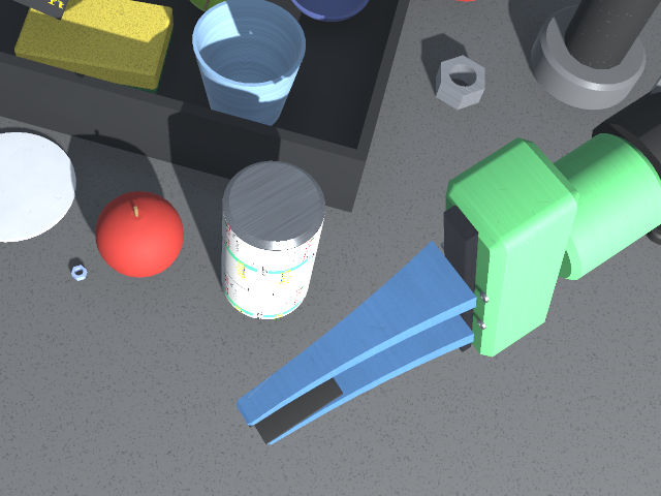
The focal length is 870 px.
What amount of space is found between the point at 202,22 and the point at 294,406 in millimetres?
382

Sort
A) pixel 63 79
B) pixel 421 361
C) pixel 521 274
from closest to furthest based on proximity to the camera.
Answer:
pixel 521 274
pixel 421 361
pixel 63 79

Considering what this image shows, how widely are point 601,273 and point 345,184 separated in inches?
8.69

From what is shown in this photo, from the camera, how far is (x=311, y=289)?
2.179 feet

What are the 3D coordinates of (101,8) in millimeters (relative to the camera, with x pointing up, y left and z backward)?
(199, 190, -724)

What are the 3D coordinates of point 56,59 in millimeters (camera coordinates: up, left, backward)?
(151, 220, -698)

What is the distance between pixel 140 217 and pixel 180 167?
0.328 feet

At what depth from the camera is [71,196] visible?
67.2 centimetres

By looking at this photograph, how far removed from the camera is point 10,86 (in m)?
0.660

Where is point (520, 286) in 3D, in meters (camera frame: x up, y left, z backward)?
(-0.016, -0.078, -0.358)

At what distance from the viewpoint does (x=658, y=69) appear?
80.8cm

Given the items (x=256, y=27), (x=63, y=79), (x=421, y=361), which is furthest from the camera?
(x=256, y=27)

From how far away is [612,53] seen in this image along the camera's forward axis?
0.735 metres

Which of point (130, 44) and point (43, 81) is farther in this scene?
point (130, 44)

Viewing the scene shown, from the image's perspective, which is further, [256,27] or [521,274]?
[256,27]

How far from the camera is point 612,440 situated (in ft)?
2.092

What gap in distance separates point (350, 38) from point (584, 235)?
1.515 feet

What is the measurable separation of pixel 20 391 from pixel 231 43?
0.316 meters

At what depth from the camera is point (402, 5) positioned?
0.706 meters

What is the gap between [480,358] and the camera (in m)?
0.655

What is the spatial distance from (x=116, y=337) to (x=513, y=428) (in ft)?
0.969

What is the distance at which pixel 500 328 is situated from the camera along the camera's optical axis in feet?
1.289

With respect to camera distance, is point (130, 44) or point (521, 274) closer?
point (521, 274)
